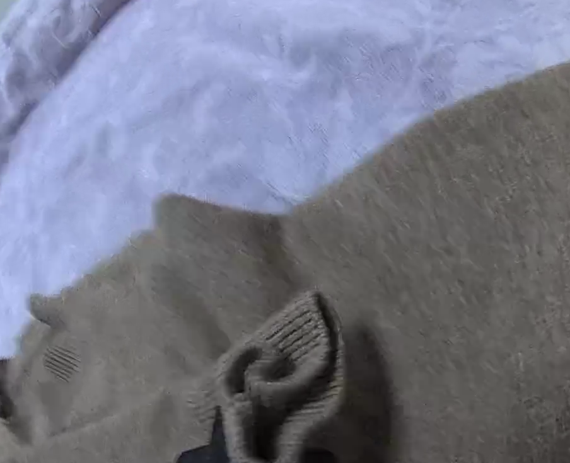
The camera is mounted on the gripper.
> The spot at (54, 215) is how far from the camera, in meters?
Around 0.272 m.
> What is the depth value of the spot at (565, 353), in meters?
Around 0.078 m.
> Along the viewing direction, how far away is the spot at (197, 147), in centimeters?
Estimated at 20.0 cm.
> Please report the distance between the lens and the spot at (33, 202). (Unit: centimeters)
I'd estimate 30.8 cm.
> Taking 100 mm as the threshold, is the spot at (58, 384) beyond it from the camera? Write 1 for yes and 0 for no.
1
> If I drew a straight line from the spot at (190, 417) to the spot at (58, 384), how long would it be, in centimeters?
approx 11.8 cm
